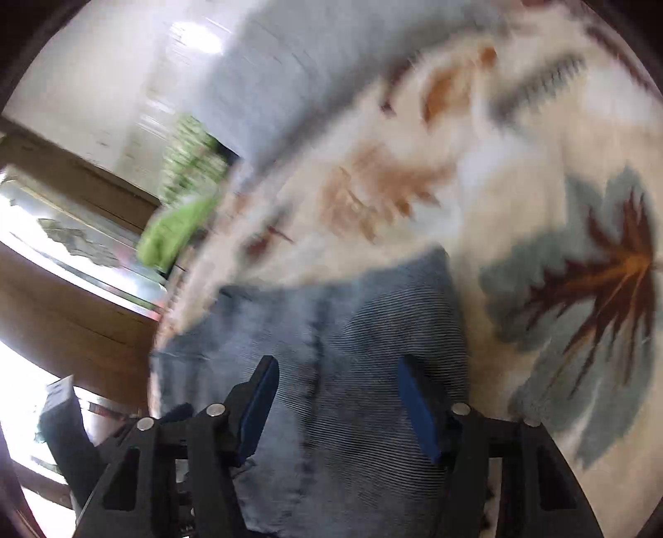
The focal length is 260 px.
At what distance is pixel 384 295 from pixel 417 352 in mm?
37

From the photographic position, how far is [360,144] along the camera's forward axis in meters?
0.266

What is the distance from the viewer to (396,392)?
114 mm

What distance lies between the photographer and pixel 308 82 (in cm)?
31.7

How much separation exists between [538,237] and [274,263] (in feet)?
0.835

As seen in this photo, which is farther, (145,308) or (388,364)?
(145,308)

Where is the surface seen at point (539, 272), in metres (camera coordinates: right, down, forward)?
(0.094, -0.009, 0.089)

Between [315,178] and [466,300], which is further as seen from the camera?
[315,178]

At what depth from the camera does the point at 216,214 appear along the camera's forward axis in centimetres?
62.5

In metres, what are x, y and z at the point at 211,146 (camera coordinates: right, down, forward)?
(-0.356, -0.417, 0.577)

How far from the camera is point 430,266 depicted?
0.123 meters

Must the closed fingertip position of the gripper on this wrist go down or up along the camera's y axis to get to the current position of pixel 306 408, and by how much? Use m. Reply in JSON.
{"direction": "down", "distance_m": 0.035}

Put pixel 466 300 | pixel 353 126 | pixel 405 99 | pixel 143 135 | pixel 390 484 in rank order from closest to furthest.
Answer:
pixel 390 484 < pixel 466 300 < pixel 405 99 < pixel 353 126 < pixel 143 135

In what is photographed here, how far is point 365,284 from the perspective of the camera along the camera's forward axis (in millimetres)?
150

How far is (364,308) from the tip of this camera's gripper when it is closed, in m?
0.033

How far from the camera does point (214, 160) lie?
59.2cm

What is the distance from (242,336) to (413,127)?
0.273 m

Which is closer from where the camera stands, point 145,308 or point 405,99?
point 405,99

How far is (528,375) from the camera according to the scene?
83 mm

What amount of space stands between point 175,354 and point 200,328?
0.058 m

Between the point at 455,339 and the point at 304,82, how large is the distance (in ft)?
1.461

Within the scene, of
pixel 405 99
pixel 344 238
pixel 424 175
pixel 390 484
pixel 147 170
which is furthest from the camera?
pixel 147 170

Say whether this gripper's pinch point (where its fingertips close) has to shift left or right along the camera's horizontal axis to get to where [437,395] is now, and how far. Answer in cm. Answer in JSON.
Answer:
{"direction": "right", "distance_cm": 3.7}

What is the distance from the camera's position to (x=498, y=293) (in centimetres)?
10.2

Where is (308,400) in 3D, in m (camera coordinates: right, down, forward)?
(-0.017, 0.066, 0.144)

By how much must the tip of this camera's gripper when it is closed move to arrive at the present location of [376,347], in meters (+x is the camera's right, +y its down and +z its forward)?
(0.020, -0.007, 0.000)

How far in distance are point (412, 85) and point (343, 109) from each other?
0.138 metres
